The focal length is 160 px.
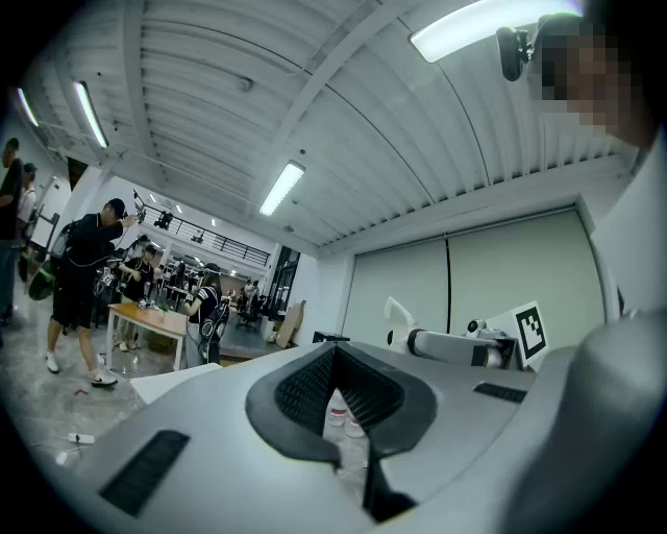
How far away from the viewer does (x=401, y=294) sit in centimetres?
227.0

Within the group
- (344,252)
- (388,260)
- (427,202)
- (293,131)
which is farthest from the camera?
(344,252)

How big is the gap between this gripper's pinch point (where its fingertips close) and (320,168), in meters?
2.037

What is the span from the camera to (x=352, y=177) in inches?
70.24

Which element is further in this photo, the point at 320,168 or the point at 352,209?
the point at 352,209

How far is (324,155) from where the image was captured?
1.535 m

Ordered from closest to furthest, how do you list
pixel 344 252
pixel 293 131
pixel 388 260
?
pixel 293 131 < pixel 388 260 < pixel 344 252

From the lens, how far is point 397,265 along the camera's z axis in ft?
8.141

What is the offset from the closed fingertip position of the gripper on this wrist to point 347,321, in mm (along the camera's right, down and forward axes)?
(237, 992, 2756)

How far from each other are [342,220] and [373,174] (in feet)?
3.741

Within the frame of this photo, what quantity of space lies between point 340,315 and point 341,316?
32mm

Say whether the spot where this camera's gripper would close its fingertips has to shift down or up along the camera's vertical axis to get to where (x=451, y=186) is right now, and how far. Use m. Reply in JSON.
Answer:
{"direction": "up", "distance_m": 1.031}

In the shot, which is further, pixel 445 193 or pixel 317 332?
pixel 317 332

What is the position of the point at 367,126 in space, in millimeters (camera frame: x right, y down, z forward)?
(299, -1280, 1142)

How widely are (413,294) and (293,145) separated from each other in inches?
96.30

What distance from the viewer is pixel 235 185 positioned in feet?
7.055

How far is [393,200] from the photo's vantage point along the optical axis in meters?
2.033

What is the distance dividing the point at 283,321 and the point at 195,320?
9.772ft

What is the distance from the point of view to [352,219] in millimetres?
2652

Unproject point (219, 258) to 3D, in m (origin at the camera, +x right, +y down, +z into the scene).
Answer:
(-4.383, -0.319, 5.200)

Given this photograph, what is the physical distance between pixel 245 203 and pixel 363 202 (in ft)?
7.079

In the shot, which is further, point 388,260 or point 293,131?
point 388,260

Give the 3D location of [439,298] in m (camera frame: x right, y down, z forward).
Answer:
(1.372, 0.425, 1.820)

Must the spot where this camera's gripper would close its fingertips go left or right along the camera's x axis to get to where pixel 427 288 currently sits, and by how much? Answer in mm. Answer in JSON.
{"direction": "right", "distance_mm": 1283}

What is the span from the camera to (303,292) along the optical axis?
412.4 centimetres

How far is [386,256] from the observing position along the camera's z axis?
2.728m

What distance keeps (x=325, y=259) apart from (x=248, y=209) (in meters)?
2.052
